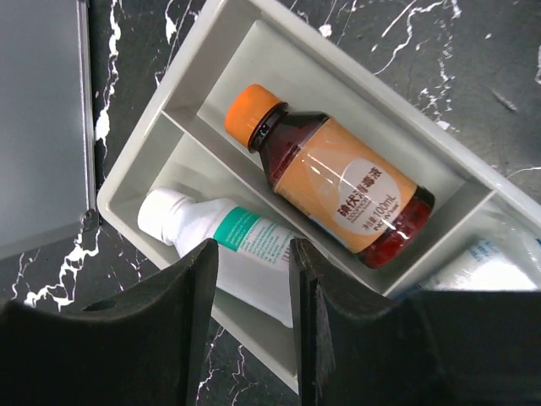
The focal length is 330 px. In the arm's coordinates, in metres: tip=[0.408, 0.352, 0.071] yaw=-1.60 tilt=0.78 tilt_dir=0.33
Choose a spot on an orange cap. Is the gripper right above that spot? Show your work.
Orange cap: pixel (250, 106)
Where the gripper would land: (261, 237)
Offset right in the image ≈ -0.005 m
Offset up in the image ≈ 0.061 m
Image right, in the arm's axes = (cos(yaw), sin(yaw)) = (cos(-1.60), sin(-1.60)) = (-0.029, -1.000)
Image up, in the arm's axes = (-sin(yaw), cos(yaw)) = (1.000, -0.029)
Move = offset right × image right + offset up × image up = -0.005 × (-0.029, -1.000) + 0.061 × (1.000, -0.029) = (0.061, 0.003) m
New position = tip + move = (0.408, 0.352) + (0.061, 0.003) = (0.469, 0.355) m
Length of the move = √(0.061² + 0.003²) = 0.061 m
Lined up (within 0.02 m)? 0.061 ≥ 0.02, so no
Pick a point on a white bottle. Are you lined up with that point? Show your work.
White bottle: pixel (254, 244)
Where the gripper would land: (261, 237)
Offset right in the image ≈ -0.002 m
Offset up in the image ≈ -0.003 m
Image right, in the arm's axes = (cos(yaw), sin(yaw)) = (cos(-1.60), sin(-1.60)) = (-0.029, -1.000)
Image up, in the arm's axes = (-sin(yaw), cos(yaw)) = (1.000, -0.029)
Move = offset right × image right + offset up × image up = -0.002 × (-0.029, -1.000) + (-0.003) × (1.000, -0.029) = (-0.003, 0.002) m
New position = tip + move = (0.408, 0.352) + (-0.003, 0.002) = (0.405, 0.354) m
Length of the move = √((-0.003)² + 0.002²) = 0.004 m
Lined up (within 0.02 m)? 0.004 < 0.02, so yes
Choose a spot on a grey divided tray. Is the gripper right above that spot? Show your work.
Grey divided tray: pixel (243, 42)
Where the gripper would land: (261, 237)
Offset right in the image ≈ -0.021 m
Offset up in the image ≈ 0.099 m
Image right, in the arm's axes = (cos(yaw), sin(yaw)) = (cos(-1.60), sin(-1.60)) = (-0.029, -1.000)
Image up, in the arm's axes = (-sin(yaw), cos(yaw)) = (1.000, -0.029)
Move = offset right × image right + offset up × image up = -0.021 × (-0.029, -1.000) + 0.099 × (1.000, -0.029) = (0.100, 0.018) m
New position = tip + move = (0.408, 0.352) + (0.100, 0.018) = (0.508, 0.370) m
Length of the move = √(0.100² + 0.018²) = 0.102 m
Lined up (within 0.02 m)? 0.102 ≥ 0.02, so no
